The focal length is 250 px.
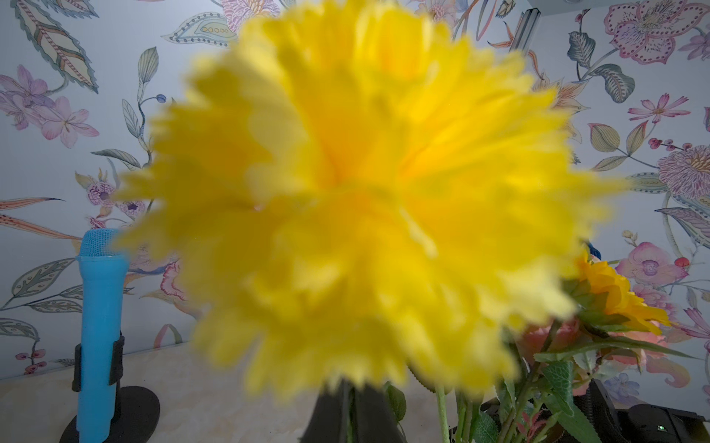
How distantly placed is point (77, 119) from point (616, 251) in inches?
41.98

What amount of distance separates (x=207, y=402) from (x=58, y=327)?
0.924 feet

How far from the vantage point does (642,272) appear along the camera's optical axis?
55.6 cm

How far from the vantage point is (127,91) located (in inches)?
14.47

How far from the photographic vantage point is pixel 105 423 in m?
0.296

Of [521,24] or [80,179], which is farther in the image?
[521,24]

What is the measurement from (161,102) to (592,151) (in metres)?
0.946

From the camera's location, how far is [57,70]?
12.83 inches

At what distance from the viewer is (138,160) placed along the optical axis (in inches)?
15.87

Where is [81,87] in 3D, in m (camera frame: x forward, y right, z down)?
(0.343, -0.374, -0.166)

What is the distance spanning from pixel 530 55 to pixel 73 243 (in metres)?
1.163

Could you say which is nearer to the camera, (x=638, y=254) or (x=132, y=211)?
(x=132, y=211)

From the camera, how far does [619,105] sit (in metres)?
0.595

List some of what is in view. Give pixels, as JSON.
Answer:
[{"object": "bloom", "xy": [365, 199]}]

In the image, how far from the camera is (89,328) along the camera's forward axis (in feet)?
0.938

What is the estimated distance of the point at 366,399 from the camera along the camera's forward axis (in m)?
0.064

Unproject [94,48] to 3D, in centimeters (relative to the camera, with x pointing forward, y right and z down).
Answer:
(33.6, -34.9, -21.3)

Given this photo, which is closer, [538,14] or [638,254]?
[638,254]
